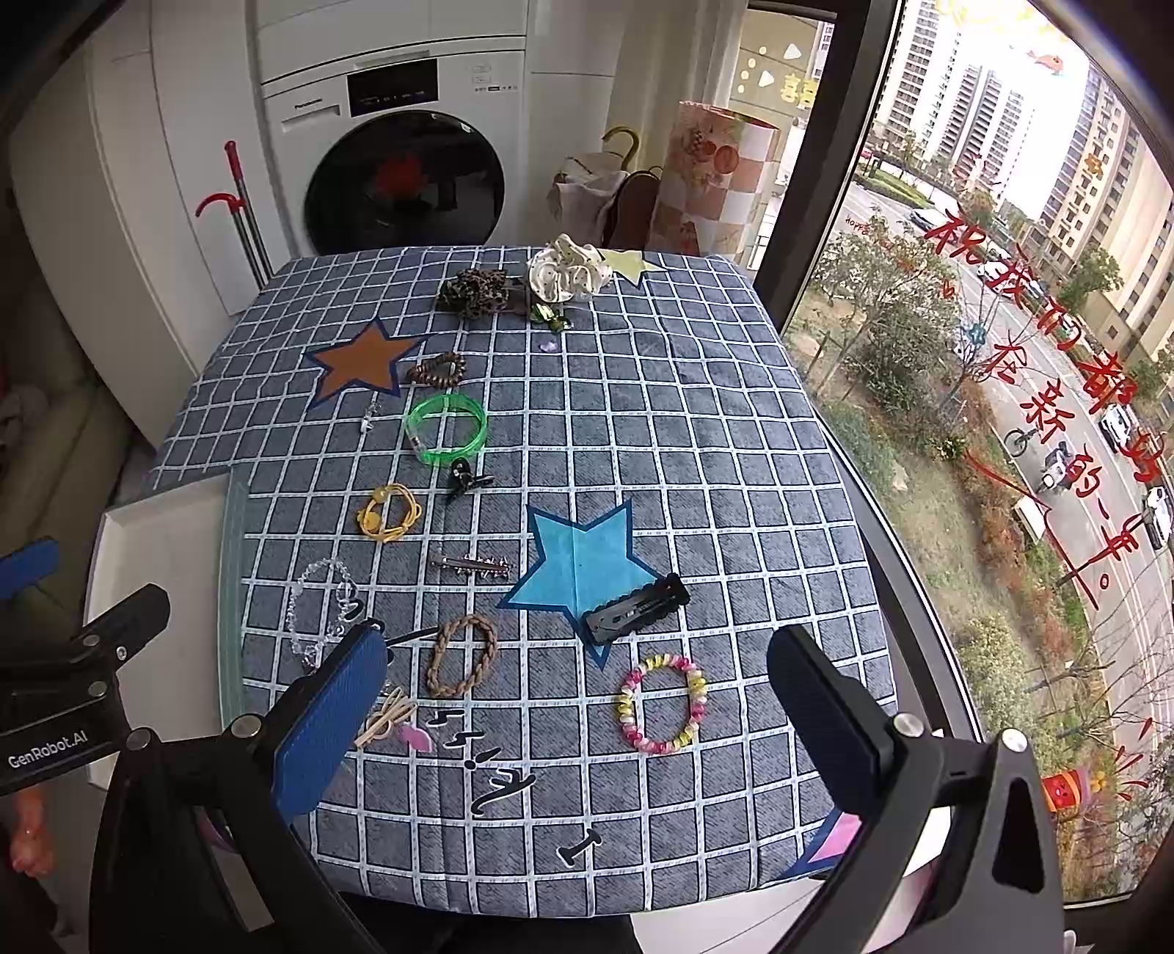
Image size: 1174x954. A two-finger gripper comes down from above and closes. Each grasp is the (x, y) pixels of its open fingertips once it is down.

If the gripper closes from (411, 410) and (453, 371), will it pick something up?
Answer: No

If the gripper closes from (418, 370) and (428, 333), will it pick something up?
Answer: No

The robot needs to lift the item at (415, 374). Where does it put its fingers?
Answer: [[409, 396], [471, 356]]

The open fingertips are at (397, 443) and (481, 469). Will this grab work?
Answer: Yes

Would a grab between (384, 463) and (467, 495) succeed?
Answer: No

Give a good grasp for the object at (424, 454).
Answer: [[401, 445], [494, 420]]

